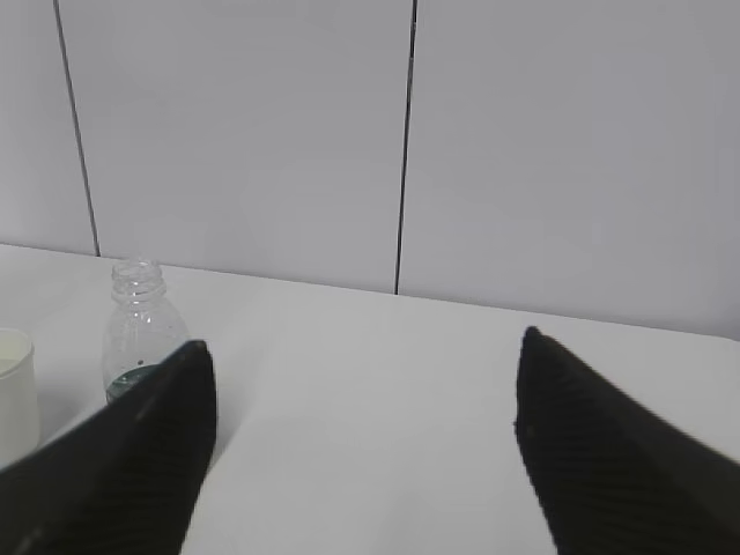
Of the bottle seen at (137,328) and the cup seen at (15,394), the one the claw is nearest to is the bottle.
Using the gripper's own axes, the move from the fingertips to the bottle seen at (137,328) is 14.5 cm to the left, 12.2 cm down and 22.0 cm forward.
